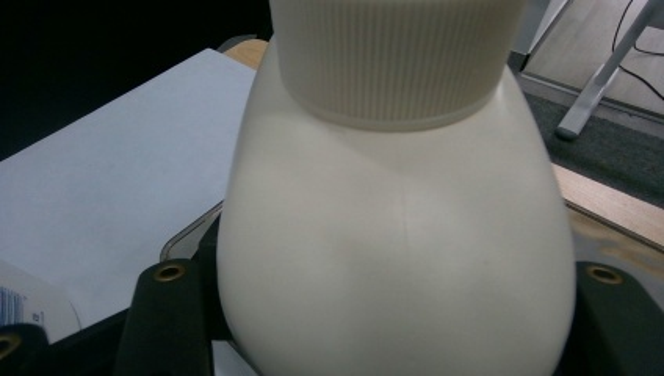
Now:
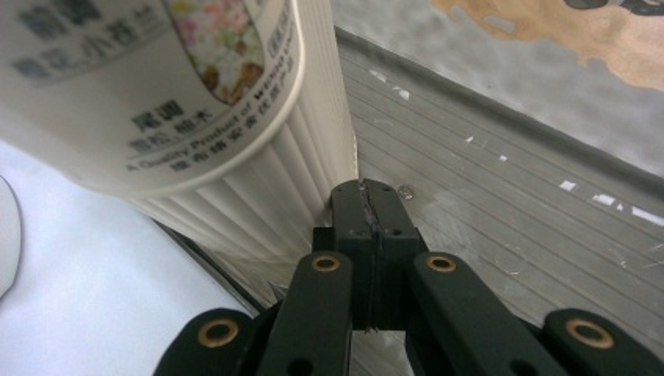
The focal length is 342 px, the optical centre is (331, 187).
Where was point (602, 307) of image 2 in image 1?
out of view
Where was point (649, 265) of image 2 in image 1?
out of view
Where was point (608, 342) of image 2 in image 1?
on the gripper
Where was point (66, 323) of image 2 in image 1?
out of view
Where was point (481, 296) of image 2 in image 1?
on the gripper
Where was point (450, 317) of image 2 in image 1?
on the gripper
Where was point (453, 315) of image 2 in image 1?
on the gripper
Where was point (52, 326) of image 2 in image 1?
out of view
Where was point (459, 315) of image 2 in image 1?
on the gripper
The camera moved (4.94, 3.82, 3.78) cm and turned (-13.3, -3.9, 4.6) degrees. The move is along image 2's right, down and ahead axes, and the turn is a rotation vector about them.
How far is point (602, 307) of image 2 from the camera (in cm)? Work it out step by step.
In image 1: out of view, so can't triangulate
Depth ~ 13.8 cm
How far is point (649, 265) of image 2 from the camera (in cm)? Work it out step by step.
In image 1: out of view, so can't triangulate
Depth ~ 14.2 cm
